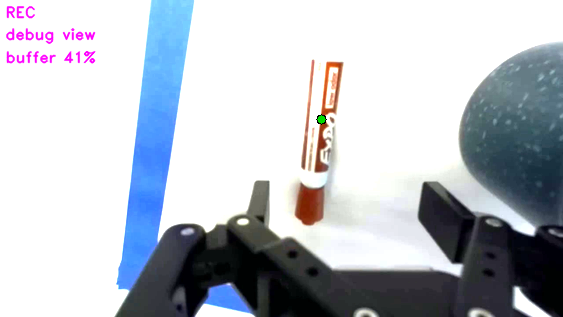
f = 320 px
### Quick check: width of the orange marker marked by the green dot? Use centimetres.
About 1.7 cm across.

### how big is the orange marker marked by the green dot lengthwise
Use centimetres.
I make the orange marker marked by the green dot about 11.7 cm.

